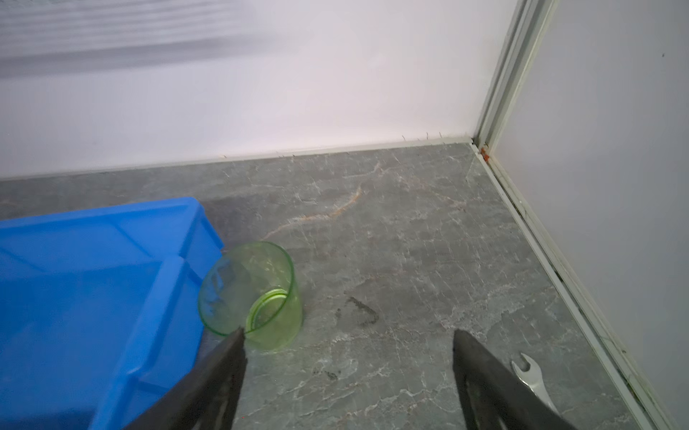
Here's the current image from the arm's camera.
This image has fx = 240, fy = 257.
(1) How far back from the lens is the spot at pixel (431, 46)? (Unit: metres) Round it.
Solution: 0.39m.
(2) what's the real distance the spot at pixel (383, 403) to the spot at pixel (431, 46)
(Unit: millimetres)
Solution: 462mm.
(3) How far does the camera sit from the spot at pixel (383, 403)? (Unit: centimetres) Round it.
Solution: 23cm.
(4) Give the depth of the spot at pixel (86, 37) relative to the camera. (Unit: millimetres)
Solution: 370mm.
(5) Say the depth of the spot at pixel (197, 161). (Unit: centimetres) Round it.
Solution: 49cm.
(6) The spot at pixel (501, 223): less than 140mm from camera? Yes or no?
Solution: No.
